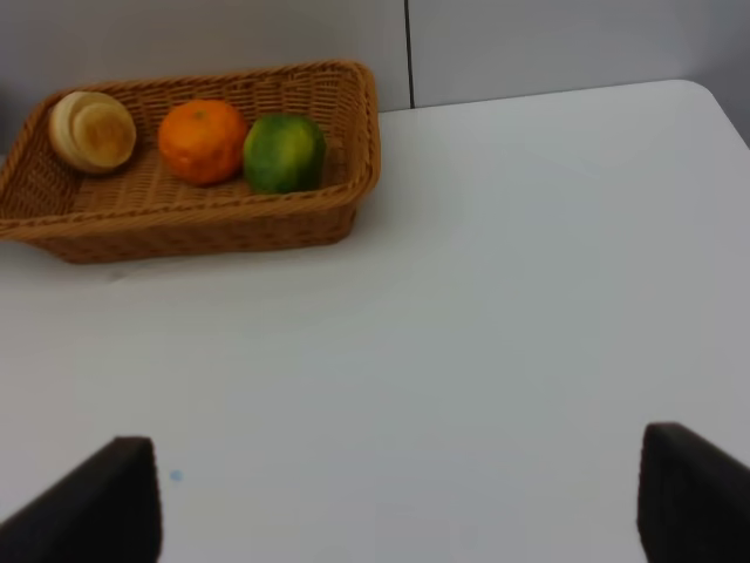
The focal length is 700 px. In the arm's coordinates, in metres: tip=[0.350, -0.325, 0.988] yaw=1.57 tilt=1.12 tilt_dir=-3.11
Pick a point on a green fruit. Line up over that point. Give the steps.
Green fruit: at (285, 146)
Going straight down, the gripper lands: below the picture
Offset right in the picture ~ -0.084 m
Offset up in the picture ~ 0.381 m
Picture right, in the arm's axes = (cos(yaw), sin(yaw)) = (cos(1.57), sin(1.57)) = (0.001, 1.000)
Picture up, in the arm's axes = (-sin(yaw), cos(yaw)) = (-1.000, 0.001)
Move = offset right * picture right + offset up * picture up = -0.084 * (0.001, 1.000) + 0.381 * (-1.000, 0.001) = (-0.381, -0.084) m
New position = tip + move = (0.350, -0.325) + (-0.381, -0.084) = (-0.031, -0.409) m
Length of the move = sqrt((-0.381)**2 + (-0.084)**2) = 0.390 m
Lined up before the move (within 0.02 m)? 0.390 >= 0.02, so no
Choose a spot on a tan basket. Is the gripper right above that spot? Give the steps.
Tan basket: at (131, 214)
Going straight down, the gripper lands: below the picture
Offset right in the picture ~ -0.190 m
Offset up in the picture ~ 0.318 m
Picture right, in the arm's axes = (cos(yaw), sin(yaw)) = (cos(1.57), sin(1.57)) = (0.001, 1.000)
Picture up, in the arm's axes = (-sin(yaw), cos(yaw)) = (-1.000, 0.001)
Move = offset right * picture right + offset up * picture up = -0.190 * (0.001, 1.000) + 0.318 * (-1.000, 0.001) = (-0.318, -0.190) m
New position = tip + move = (0.350, -0.325) + (-0.318, -0.190) = (0.032, -0.515) m
Length of the move = sqrt((-0.318)**2 + (-0.190)**2) = 0.370 m
Lined up (within 0.02 m)? 0.370 >= 0.02, so no
